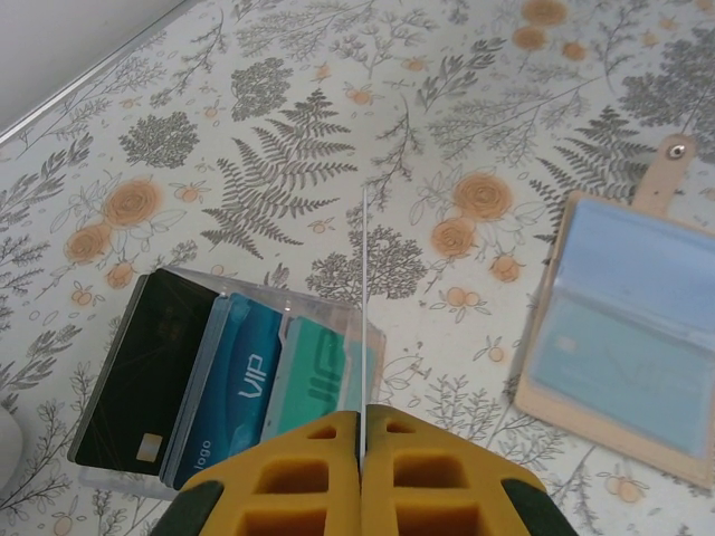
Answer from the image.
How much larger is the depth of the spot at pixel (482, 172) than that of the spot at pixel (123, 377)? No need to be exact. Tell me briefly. Around 5 inches deeper.
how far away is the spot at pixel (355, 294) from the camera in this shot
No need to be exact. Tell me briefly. Estimated at 11 inches.
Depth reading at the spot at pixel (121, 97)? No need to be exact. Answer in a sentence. That's 14 inches.
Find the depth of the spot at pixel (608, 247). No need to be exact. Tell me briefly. 11 inches, roughly.
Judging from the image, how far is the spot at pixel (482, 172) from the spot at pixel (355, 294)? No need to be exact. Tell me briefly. Just about 5 inches.
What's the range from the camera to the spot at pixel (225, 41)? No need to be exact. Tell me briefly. 15 inches, roughly.
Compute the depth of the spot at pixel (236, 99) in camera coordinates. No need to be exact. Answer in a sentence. The spot at pixel (236, 99) sits about 14 inches away.
